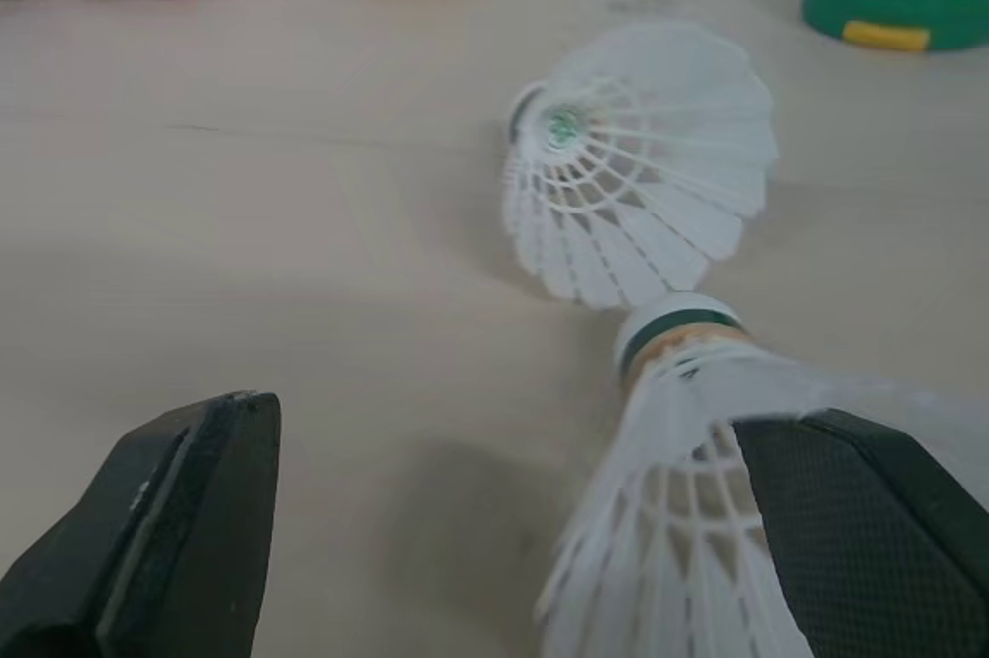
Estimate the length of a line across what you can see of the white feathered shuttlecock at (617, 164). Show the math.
Real span ~ 6.9 cm
Opposite edges: (506, 164), (767, 164)
Span in the image = 767 - 506 = 261 px
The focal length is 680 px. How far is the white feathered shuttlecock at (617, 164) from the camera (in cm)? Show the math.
Distance = focal length * real span / span in the image = 680 * 6.9 / 261 = 18.0 cm
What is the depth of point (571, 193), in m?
0.185
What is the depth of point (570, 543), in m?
0.120
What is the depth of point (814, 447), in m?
0.080
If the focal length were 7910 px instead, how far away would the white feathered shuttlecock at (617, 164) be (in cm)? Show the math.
Distance = focal length * real span / span in the image = 7910 * 6.9 / 261 = 209.1 cm
